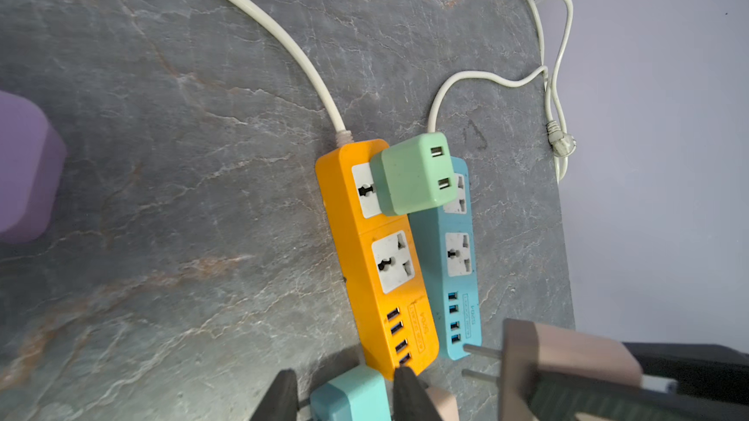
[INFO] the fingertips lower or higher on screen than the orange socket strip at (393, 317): lower
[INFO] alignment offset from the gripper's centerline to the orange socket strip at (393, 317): 3.9 centimeters to the right, 5.7 centimeters down
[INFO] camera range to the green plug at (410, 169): 17.2 centimeters
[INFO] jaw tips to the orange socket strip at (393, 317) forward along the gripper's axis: 8.9 centimeters
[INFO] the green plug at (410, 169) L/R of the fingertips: right
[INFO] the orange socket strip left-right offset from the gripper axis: 3.9 centimeters to the right
